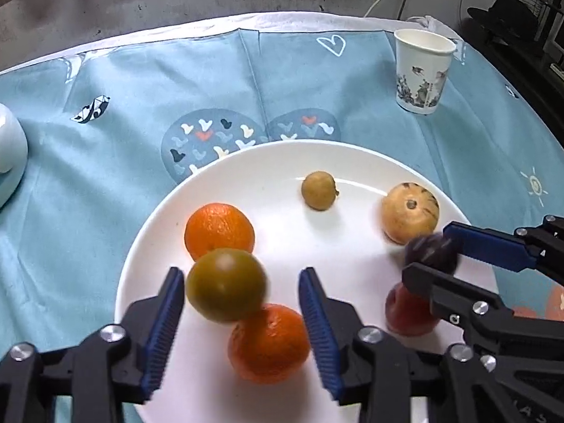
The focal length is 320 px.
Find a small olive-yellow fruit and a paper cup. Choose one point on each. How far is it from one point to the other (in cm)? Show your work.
Small olive-yellow fruit: pixel (319, 189), depth ≈ 22.6 cm
Paper cup: pixel (423, 75), depth ≈ 27.1 cm
Offset across the image ≈ 17.7 cm
Depth offset = 27.1 - 22.6 = 4.5 cm
Total distance = √(offset across the image² + depth offset²) = √(17.7² + 4.5²) = 18.3 cm
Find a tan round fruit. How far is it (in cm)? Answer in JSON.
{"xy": [409, 211], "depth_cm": 19.9}
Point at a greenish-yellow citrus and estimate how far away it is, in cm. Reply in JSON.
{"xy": [225, 285], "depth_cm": 12.9}
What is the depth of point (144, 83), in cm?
33.9
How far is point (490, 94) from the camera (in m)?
0.32
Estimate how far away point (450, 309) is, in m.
0.10
